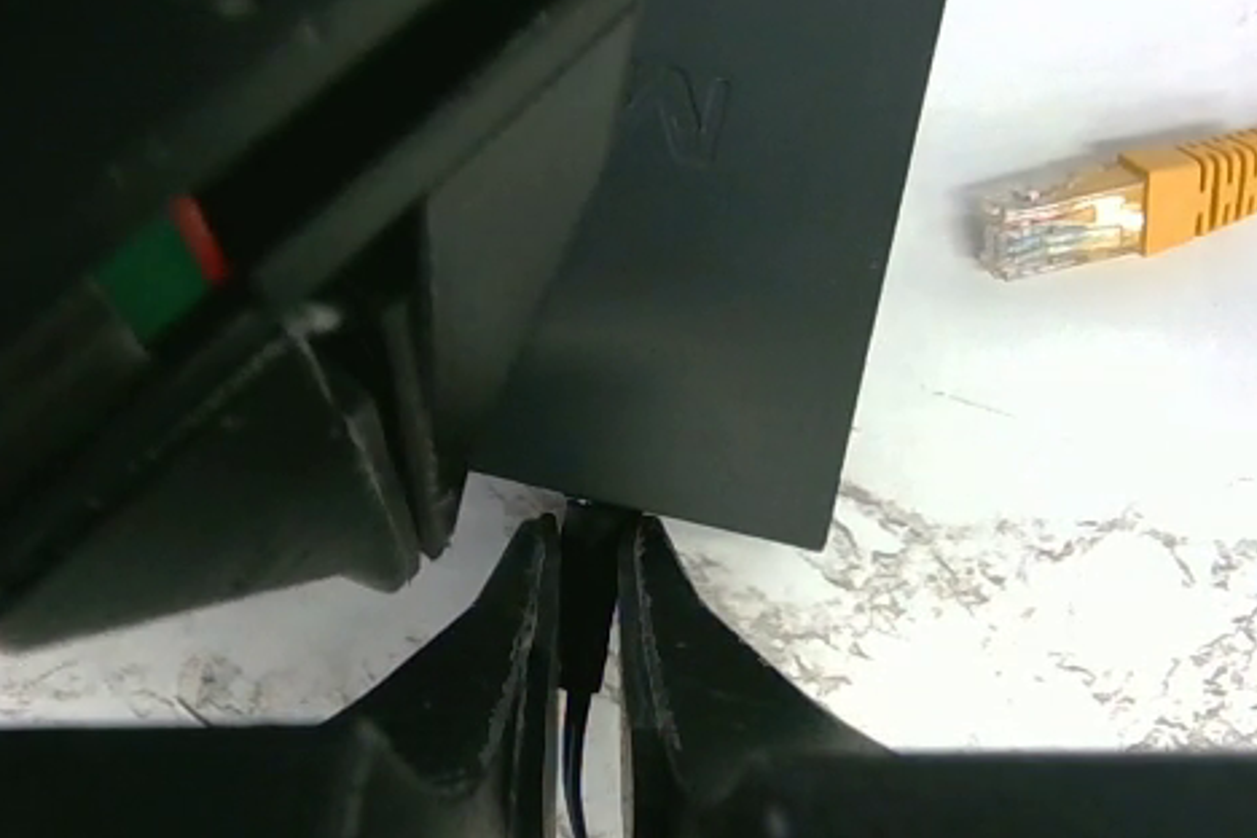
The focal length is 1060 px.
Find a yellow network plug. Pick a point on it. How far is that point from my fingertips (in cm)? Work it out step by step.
Where the fingertips would meet: at (592, 545), depth ≈ 14.9 cm
Yellow network plug: at (1153, 200), depth ≈ 14.8 cm
Ahead = object depth - fingertip depth = 14.8 - 14.9 = -0.1 cm
Right of the fingertips ≈ 8.0 cm
Down from the fingertips ≈ -4.9 cm
Total distance = √(ahead² + right² + down²) = √((-0.1)² + 8.0² + (-4.9)²) = 9.4 cm
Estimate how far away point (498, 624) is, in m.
0.10
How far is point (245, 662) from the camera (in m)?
0.15
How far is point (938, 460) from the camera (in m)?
0.16
